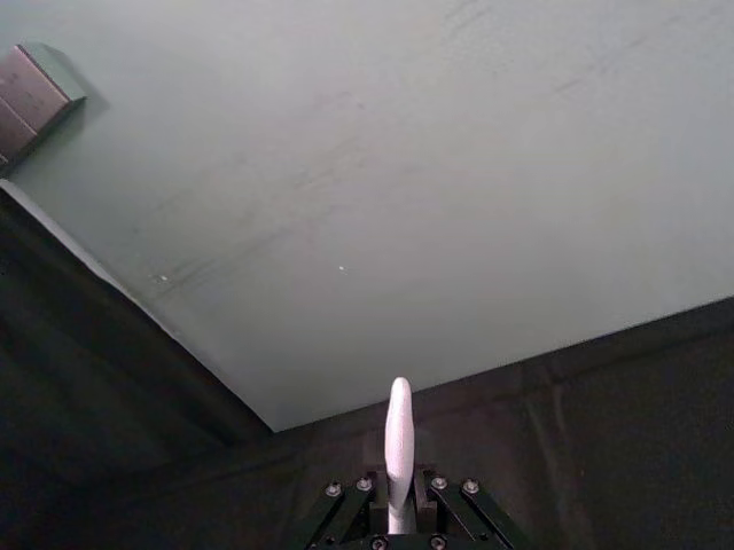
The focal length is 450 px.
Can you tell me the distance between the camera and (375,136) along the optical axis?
0.64 meters

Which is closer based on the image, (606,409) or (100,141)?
(606,409)

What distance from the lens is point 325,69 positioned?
0.60 meters

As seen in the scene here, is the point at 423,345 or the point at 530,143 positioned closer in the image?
the point at 530,143

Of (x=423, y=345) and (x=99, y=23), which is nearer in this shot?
(x=99, y=23)

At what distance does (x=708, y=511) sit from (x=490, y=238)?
1.560 ft

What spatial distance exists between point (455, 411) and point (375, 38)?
46.1 cm

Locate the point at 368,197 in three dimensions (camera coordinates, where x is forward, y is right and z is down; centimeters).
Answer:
(69.8, 0.4, -12.1)

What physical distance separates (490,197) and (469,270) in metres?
0.13

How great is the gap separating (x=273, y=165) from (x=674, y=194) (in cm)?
57.8

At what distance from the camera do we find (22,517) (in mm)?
752

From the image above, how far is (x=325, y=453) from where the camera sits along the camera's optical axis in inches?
19.61

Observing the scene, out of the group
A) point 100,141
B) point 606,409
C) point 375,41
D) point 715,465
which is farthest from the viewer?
point 100,141

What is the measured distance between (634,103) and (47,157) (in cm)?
88.5

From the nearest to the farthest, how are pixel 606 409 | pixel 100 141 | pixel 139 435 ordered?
1. pixel 606 409
2. pixel 100 141
3. pixel 139 435

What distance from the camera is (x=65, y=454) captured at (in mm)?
808

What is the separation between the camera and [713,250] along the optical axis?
2.174 ft

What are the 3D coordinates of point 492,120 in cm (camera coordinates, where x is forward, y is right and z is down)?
(60.6, 17.0, -20.9)

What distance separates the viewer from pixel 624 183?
2.056ft

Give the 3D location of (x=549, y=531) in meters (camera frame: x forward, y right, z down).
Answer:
(0.316, 0.130, 0.181)

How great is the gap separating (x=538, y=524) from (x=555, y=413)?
0.09 meters

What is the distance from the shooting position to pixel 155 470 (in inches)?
26.84

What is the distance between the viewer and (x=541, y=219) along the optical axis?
0.68 metres
